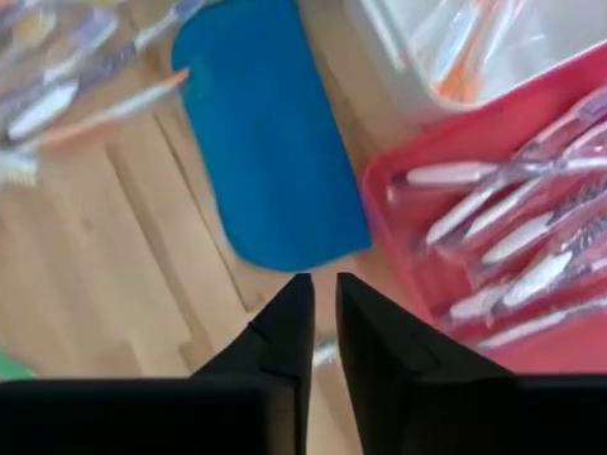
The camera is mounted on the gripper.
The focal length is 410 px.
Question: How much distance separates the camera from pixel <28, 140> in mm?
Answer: 286

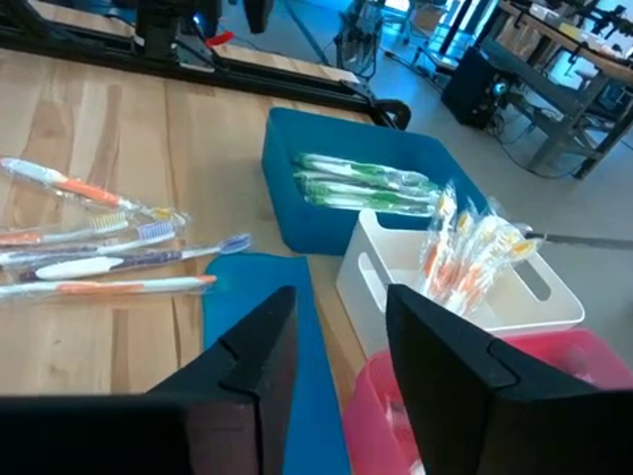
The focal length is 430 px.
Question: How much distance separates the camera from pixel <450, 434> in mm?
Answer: 73

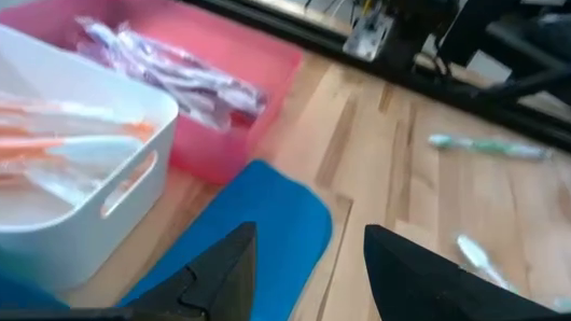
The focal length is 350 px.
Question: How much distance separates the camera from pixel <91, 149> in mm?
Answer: 234

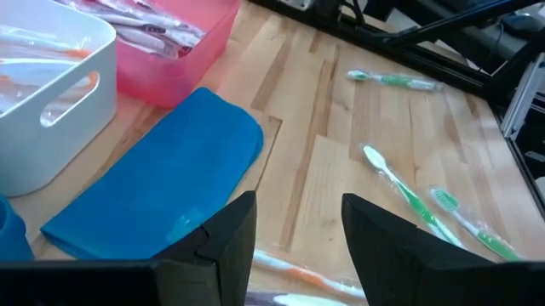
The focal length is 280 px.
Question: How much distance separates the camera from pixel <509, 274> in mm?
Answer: 39

